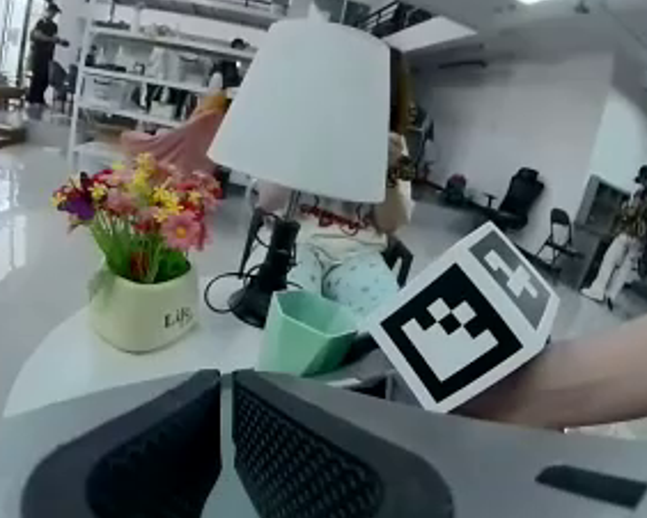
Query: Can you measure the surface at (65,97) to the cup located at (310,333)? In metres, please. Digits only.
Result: 4.85
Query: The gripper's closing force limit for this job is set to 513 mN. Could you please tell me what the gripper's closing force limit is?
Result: 513 mN
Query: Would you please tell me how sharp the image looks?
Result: The image is somewhat soft and blurry, especially in the background.
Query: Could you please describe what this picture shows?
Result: A gripper's dark jaws face a white round table holding a lamp, a pot of colourful flowers and a green cup, while an arm reaches in beside a cube with black-and-white markers in a bright indoor room.
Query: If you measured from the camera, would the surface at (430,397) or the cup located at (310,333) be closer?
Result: surface at (430,397)
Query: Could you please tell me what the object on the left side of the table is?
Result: It is a pale green pot of colourful flowers.
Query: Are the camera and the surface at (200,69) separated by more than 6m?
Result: No
